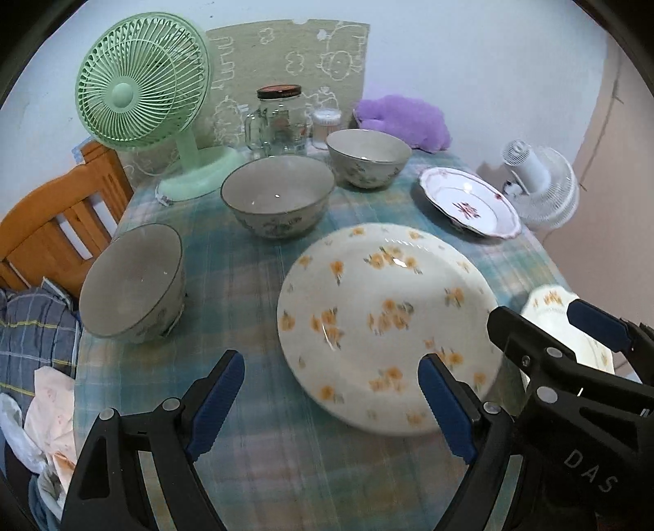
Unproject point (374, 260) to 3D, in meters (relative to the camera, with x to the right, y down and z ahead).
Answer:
(0.046, -0.025, 0.256)

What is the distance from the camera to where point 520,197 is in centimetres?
55.5

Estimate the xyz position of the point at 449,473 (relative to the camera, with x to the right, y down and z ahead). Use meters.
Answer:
(0.100, 0.158, 0.148)

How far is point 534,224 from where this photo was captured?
1.723ft

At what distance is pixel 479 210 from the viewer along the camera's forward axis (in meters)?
0.347

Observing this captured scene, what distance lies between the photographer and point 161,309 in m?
0.162

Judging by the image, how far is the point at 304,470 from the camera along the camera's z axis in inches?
6.05

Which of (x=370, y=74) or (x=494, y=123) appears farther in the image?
(x=494, y=123)

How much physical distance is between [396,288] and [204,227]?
0.257 metres

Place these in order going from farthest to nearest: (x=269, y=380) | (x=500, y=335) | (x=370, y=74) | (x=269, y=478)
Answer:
(x=370, y=74) > (x=269, y=380) > (x=269, y=478) > (x=500, y=335)

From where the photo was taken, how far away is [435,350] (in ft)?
0.680

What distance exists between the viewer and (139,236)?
20.0 centimetres

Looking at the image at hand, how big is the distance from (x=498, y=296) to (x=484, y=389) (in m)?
0.142

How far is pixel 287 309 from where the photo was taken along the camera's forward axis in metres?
0.200

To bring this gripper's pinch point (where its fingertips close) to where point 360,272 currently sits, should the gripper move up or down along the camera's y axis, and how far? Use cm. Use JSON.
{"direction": "up", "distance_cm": 4.7}

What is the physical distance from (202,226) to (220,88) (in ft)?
1.010

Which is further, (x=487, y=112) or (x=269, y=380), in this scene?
(x=487, y=112)

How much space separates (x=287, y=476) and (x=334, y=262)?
7.64 inches

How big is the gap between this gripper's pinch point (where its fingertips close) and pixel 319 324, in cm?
7.7

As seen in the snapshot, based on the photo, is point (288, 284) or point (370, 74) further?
point (370, 74)

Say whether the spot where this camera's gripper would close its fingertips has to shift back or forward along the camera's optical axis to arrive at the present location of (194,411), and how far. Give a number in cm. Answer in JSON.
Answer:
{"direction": "back", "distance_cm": 6.4}

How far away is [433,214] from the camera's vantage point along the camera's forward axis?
0.336m

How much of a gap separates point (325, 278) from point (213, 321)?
118 mm

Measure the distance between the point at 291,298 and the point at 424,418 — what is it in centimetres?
14.0

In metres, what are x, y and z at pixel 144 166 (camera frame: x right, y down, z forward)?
(-0.421, -0.268, 0.409)

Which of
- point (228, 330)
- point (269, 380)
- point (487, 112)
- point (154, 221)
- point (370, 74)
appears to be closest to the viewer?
point (269, 380)

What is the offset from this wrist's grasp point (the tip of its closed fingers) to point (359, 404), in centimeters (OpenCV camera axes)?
(2.1, 4.8, 2.8)
